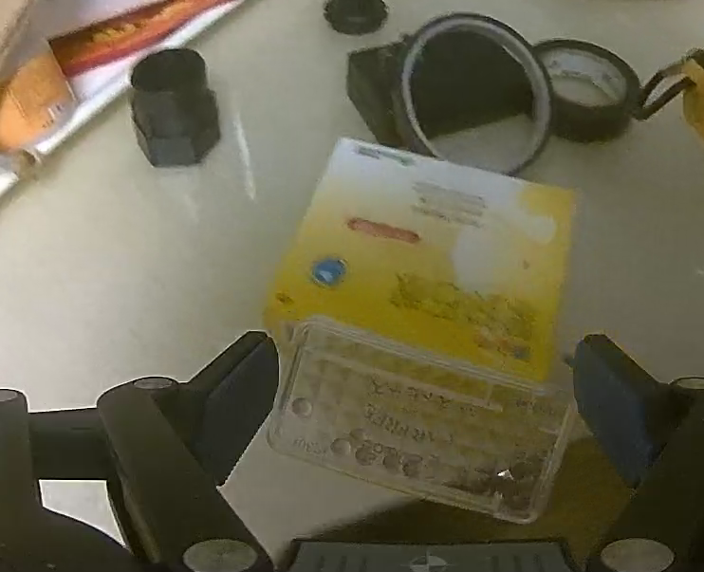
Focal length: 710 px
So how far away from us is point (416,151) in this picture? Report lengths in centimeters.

About 32.8 centimeters

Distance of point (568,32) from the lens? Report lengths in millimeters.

About 428 millimeters

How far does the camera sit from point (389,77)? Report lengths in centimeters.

About 36.1 centimeters

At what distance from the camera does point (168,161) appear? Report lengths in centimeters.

About 34.3 centimeters

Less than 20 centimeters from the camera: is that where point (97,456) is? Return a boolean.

True

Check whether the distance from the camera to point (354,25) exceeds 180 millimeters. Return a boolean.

True

